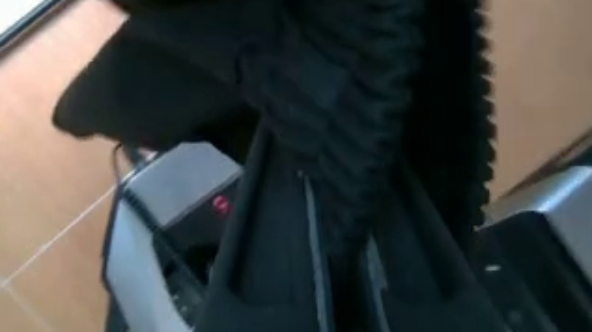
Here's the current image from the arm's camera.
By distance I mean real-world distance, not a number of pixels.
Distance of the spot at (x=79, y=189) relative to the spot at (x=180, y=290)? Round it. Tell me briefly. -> Just about 13 inches.
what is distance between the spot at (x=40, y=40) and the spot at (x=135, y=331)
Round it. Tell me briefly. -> That's roughly 23 inches.
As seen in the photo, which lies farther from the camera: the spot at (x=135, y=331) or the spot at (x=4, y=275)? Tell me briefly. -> The spot at (x=4, y=275), I'd say.
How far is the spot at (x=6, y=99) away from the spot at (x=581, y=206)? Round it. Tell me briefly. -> Roughly 42 inches.
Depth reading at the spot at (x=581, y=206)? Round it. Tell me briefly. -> About 16 inches from the camera.
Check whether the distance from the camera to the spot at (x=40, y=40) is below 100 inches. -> Yes
